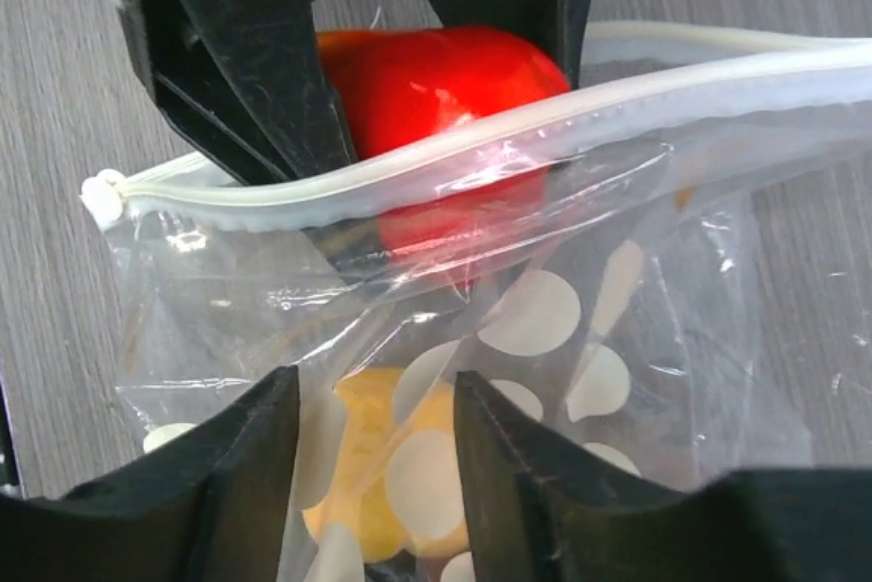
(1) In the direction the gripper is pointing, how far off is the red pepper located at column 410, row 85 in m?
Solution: 0.039 m or so.
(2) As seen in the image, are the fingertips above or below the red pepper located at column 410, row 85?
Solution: In the image, the fingertips are below the red pepper located at column 410, row 85.
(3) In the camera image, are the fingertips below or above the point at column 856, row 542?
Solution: The fingertips appear above the point at column 856, row 542 in the camera image.
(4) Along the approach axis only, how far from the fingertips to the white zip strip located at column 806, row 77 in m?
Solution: Around 0.020 m forward.
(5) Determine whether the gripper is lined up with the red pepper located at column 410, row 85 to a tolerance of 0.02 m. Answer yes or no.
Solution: No.
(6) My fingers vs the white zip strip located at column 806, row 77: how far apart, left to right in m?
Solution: Maybe 0.080 m to the right.
